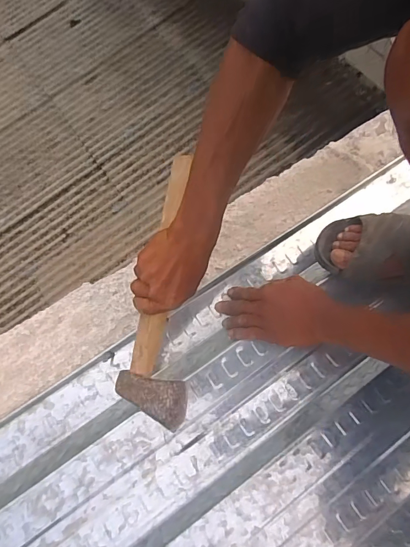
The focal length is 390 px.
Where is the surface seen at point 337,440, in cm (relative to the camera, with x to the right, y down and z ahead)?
(19.1, 24.0, 56.5)

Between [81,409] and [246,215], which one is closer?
[81,409]

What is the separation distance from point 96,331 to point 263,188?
38.1 cm

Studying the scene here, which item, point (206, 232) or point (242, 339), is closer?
point (206, 232)

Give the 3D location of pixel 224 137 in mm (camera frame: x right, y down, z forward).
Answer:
(21, -144, 415)

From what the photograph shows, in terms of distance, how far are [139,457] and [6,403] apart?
22.1 centimetres

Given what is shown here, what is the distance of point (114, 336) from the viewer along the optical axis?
61.2 centimetres

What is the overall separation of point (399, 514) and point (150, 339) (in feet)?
1.325

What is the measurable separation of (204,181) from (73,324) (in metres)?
0.334

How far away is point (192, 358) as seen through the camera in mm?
586

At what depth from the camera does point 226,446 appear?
520mm

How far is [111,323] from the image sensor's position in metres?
0.620

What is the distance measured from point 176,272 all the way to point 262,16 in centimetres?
27.0

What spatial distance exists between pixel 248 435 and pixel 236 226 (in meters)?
0.336

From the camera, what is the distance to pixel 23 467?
0.546 m

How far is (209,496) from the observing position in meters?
0.523

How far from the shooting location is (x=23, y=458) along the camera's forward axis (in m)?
0.552

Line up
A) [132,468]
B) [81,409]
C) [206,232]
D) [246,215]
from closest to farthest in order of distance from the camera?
[206,232] < [132,468] < [81,409] < [246,215]

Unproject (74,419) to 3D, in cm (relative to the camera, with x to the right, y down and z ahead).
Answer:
(-19.1, 21.2, 57.1)

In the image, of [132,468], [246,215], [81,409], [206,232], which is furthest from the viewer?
[246,215]

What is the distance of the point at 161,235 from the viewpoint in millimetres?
488

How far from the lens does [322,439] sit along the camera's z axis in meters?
0.566
